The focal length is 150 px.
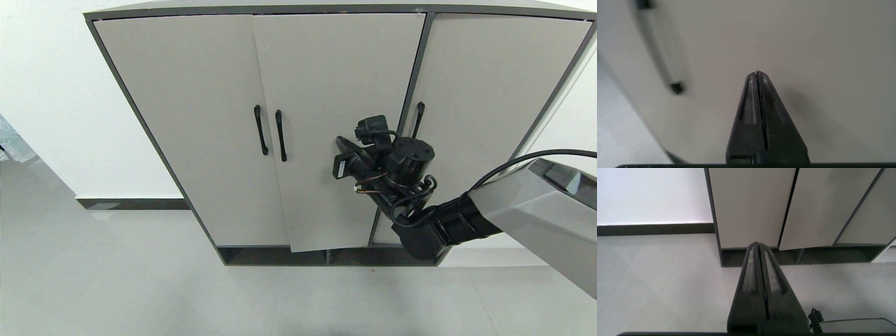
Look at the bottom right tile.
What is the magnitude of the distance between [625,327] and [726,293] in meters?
0.301

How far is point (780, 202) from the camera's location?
39.5 centimetres

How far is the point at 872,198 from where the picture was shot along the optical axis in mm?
385

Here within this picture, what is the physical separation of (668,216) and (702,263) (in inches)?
9.93

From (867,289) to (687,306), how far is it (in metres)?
0.622

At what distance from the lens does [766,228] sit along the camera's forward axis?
1.498ft

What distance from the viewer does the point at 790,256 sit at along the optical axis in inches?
24.49

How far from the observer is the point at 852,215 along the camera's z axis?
0.432 meters

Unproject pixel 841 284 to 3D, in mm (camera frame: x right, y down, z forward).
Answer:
(346, 111, 556)

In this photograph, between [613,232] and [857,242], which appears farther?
[613,232]

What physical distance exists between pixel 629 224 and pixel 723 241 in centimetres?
47.7

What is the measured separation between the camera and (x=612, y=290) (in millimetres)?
514

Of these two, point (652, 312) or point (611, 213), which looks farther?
point (611, 213)

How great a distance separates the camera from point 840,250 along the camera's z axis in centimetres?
65.0

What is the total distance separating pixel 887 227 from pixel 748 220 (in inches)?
16.62

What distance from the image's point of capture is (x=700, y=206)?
620 millimetres

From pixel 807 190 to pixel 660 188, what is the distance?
50.4cm

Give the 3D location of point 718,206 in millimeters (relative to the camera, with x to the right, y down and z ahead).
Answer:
(-70, -121, 385)

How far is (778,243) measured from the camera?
0.515 meters

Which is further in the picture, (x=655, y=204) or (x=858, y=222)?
(x=655, y=204)

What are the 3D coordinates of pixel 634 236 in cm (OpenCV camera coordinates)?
(-51.0, -8.1, 69.6)
